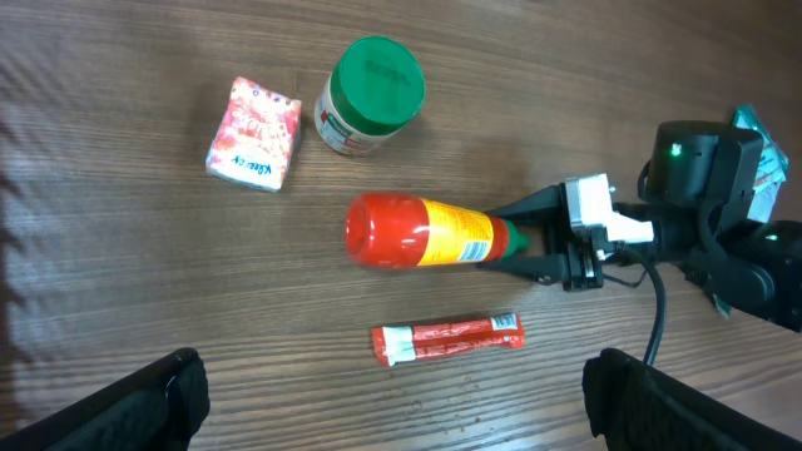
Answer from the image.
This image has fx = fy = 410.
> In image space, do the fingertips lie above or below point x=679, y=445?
Above.
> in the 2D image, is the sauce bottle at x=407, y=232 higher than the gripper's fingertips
Yep.
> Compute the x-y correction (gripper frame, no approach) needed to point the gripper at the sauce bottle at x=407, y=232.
Right by 0.5 cm, down by 6.7 cm.
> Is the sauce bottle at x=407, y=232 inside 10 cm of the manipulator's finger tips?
Nope.
